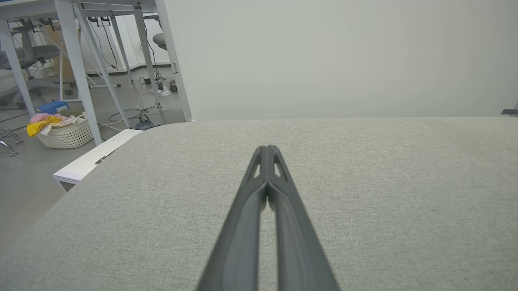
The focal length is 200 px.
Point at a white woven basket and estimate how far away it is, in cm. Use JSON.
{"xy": [69, 136], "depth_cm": 106.8}
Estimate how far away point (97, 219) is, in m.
0.256
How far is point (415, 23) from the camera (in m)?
0.536
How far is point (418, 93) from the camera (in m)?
0.641
